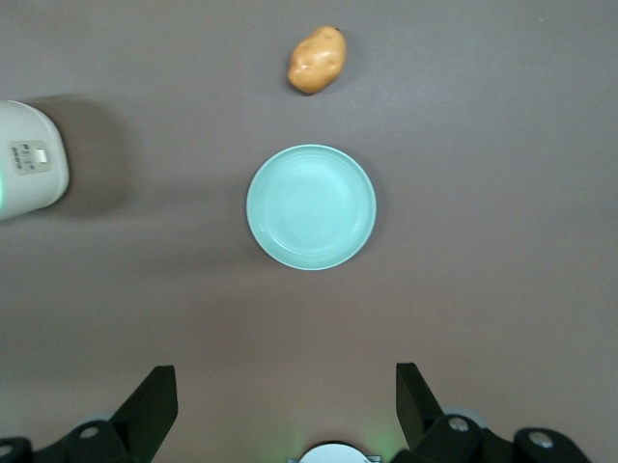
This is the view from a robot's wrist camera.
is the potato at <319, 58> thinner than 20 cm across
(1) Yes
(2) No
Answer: (1) Yes
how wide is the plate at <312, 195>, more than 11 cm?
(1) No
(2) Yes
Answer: (2) Yes
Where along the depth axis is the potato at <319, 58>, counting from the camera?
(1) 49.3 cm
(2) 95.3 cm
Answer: (1) 49.3 cm
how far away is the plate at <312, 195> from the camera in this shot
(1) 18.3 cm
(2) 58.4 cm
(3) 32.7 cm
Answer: (2) 58.4 cm
